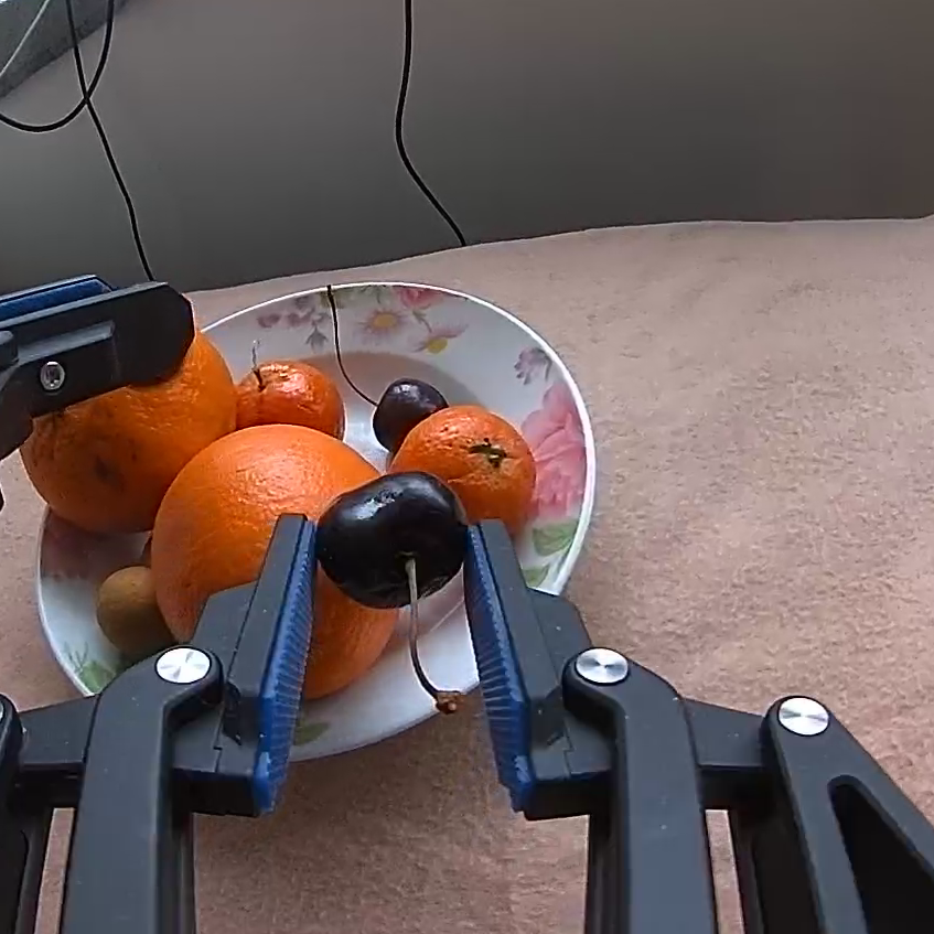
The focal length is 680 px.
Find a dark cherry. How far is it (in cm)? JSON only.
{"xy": [405, 403], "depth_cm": 21.8}
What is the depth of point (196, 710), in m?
0.073
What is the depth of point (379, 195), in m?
0.451
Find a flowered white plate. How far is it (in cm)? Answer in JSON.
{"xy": [460, 343], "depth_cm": 23.3}
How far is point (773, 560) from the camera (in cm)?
16.6
